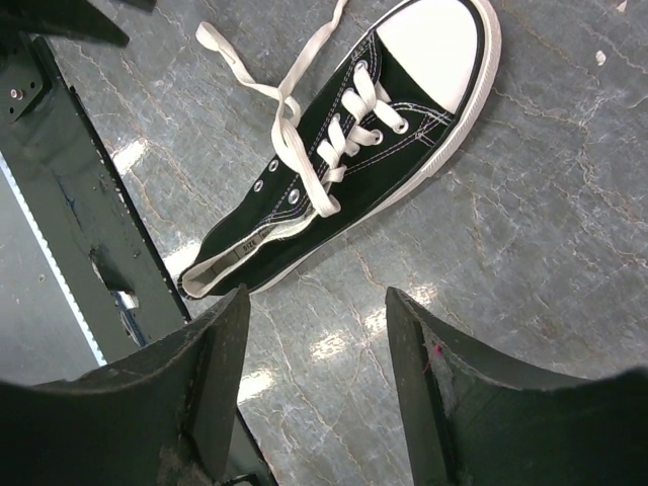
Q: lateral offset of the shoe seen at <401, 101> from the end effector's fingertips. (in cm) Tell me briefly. Something like 4.8 cm to the right.
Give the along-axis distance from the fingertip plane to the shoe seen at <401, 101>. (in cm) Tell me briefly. About 12.9 cm, forward only.
